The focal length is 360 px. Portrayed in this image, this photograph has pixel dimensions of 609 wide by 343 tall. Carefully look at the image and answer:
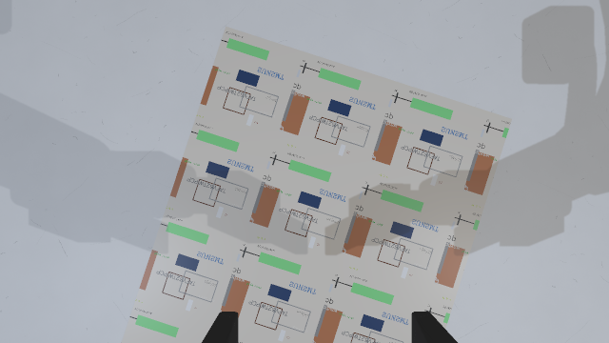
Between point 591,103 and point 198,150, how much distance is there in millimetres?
276

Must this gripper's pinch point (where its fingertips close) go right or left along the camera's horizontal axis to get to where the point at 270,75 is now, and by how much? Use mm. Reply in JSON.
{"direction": "left", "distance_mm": 33}

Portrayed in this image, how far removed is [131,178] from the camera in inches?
9.92

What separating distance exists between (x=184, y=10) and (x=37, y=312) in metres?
0.233

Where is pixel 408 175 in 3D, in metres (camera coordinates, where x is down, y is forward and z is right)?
(0.003, 0.251, 0.072)

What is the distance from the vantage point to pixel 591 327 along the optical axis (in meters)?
0.250

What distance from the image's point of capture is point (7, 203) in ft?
0.826

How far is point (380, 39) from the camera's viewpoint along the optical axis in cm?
25.3

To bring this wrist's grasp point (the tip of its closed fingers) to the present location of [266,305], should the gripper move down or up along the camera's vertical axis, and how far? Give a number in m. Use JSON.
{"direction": "down", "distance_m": 0.021}

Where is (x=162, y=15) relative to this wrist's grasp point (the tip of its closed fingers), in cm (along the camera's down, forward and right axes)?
(-18.1, 9.3, -10.9)

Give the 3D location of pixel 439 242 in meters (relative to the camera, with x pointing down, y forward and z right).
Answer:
(0.049, 0.251, 0.093)

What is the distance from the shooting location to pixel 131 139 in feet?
0.828

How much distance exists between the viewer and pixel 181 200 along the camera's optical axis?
25.1 cm

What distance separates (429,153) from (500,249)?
82mm

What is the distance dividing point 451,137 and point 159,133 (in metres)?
0.204

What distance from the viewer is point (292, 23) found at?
0.253m

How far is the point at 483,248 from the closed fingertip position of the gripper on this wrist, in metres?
0.147

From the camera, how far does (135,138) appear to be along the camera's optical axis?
252 mm

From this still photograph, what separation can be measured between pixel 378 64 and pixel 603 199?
0.183 metres

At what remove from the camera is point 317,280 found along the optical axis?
250mm

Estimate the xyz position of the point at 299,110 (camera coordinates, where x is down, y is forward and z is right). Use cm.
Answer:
(-4.3, 25.2, -0.4)

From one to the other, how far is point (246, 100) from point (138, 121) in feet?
0.253
